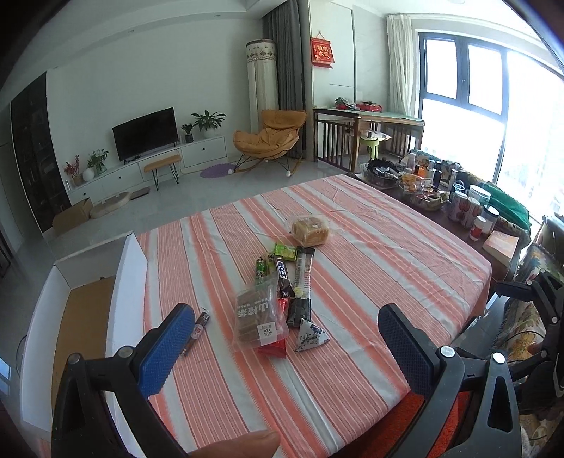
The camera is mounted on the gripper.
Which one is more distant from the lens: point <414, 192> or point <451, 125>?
point <451, 125>

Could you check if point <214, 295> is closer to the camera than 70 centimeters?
yes

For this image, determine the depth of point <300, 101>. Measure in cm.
223.4 centimeters

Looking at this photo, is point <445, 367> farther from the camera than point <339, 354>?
no

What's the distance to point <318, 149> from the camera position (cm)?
249.4 centimeters

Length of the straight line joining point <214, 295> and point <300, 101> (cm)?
259.7 centimeters

